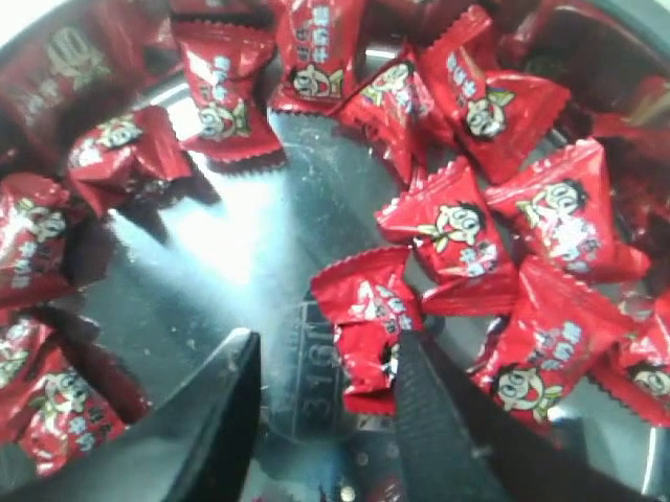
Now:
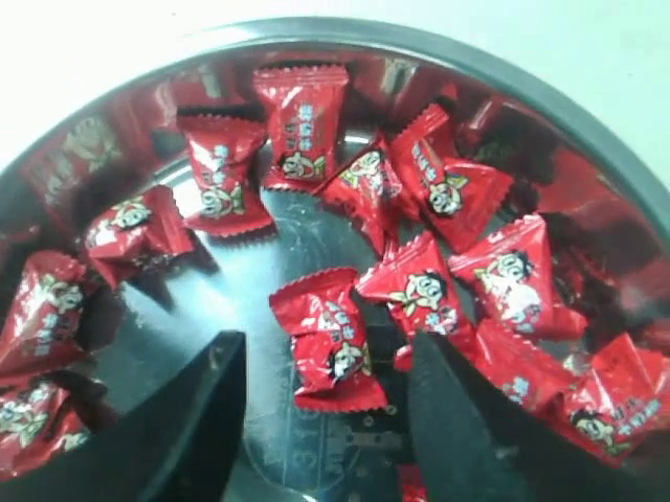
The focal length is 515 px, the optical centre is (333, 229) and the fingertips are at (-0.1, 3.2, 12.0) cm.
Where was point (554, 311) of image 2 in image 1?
[614, 247]
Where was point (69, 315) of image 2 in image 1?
[51, 244]
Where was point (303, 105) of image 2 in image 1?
[317, 6]
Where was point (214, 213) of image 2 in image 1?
[214, 135]
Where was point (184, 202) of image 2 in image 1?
[181, 123]
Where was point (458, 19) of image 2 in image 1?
out of view
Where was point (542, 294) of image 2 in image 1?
[600, 228]
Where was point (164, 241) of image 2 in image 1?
[158, 164]
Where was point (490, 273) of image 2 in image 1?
[536, 205]
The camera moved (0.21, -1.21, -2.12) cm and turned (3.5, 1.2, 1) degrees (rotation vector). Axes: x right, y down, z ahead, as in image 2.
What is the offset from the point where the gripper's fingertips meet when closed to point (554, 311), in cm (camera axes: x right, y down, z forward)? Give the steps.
Match in image 1: (614, 247)
Lens distortion: small
Without the rotation = (614, 247) rotated by (-3.5, -1.2, -1) degrees = (602, 273)
Shift in x = 602 - 554 = 48 px
Pixels from centre = 602 - 333 = 269 px
Depth = (focal length * move right - pixels from centre * move ahead) / shift = (515 * 0.21 - 269 * (-2.12)) / 48 = (108.15 - (-570.28)) / 48 = 678.43 / 48 = 14.1 cm
Right of the camera = (x - centre x) * depth / focal length = (554 - 333) * 14.1 / 515 = 6.1 cm
Down from the camera = (y - centre y) * depth / focal length = (311 - 229) * 14.1 / 515 = 2.2 cm
From the fingertips = (right, down, depth) - fingertips = (6.1, 2.2, 14.1) - (-0.1, 3.2, 12.0) = (6.2, -1.0, 2.1) cm
Would closing now pinch that exact spot? no
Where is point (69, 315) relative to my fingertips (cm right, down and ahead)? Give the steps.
Match in image 1: (51, 244)
Lens distortion: small
Without the rotation = (51, 244) rotated by (-3.5, -1.2, -1) degrees = (36, 281)
Shift in y = 281 - 315 = -34 px
Pixels from centre = 281 - 229 = 52 px
Depth = (focal length * move down - pixels from centre * move ahead) / shift = (515 * (-1.21) - 52 * (-2.12)) / (-34) = (-623.15 - (-110.24)) / (-34) = -512.91 / (-34) = 15.1 cm
Right of the camera = (x - centre x) * depth / focal length = (69 - 333) * 15.1 / 515 = -7.7 cm
Down from the camera = (y - centre y) * depth / focal length = (315 - 229) * 15.1 / 515 = 2.5 cm
From the fingertips = (right, down, depth) - fingertips = (-7.7, 2.5, 15.1) - (-0.1, 3.2, 12.0) = (-7.6, -0.7, 3.1) cm
Would closing now pinch that exact spot? no
